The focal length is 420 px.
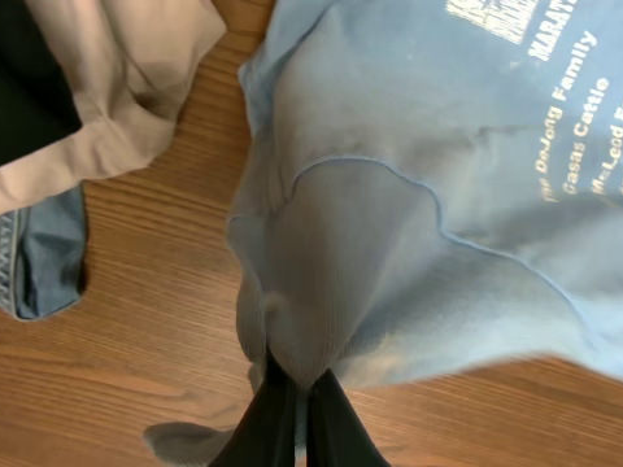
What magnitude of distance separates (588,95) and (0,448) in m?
0.522

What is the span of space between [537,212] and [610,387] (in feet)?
0.562

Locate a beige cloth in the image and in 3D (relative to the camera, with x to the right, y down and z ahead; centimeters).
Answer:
(109, 90), at (-9.9, -7.0, 20.4)

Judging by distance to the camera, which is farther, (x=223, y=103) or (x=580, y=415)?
(x=580, y=415)

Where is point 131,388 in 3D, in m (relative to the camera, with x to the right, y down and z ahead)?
(-0.145, 0.125, 0.336)

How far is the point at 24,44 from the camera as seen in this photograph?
162 millimetres

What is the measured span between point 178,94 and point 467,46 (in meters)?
0.170

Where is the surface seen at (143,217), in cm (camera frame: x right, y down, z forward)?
(-11.7, -1.1, 29.0)

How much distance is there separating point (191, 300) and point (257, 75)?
0.165 m

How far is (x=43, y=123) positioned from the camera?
17.3 centimetres

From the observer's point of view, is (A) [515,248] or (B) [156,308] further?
(B) [156,308]

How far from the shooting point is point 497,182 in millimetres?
256

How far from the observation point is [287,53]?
0.809ft

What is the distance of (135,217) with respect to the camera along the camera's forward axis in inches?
11.41

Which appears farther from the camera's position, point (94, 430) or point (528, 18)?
point (94, 430)

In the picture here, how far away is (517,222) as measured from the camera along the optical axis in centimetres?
26.1

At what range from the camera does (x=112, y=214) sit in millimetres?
290

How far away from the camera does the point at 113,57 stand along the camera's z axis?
7.99 inches
